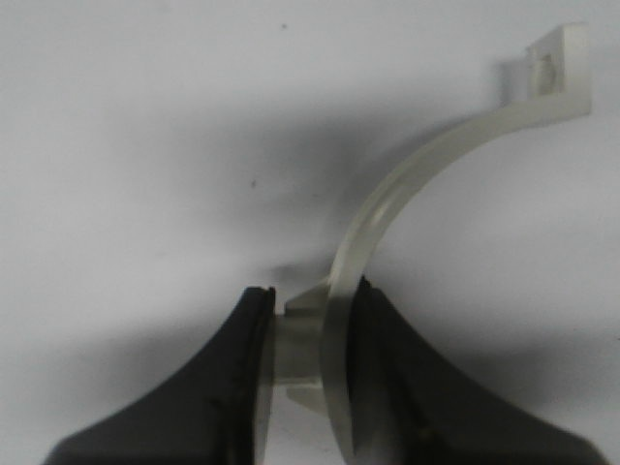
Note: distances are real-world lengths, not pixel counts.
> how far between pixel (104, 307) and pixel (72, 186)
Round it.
4 cm.
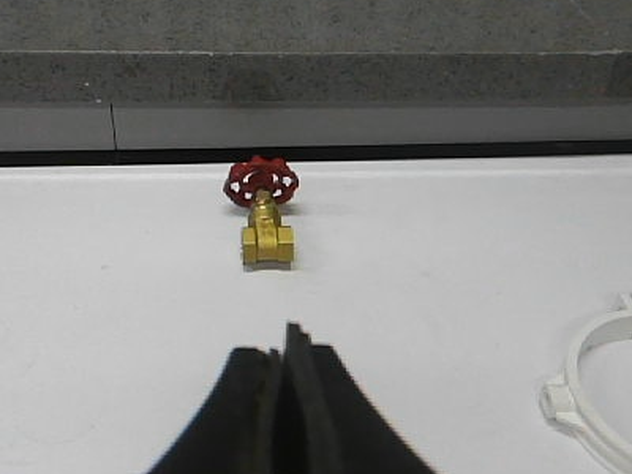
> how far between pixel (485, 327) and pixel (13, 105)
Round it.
36 cm.
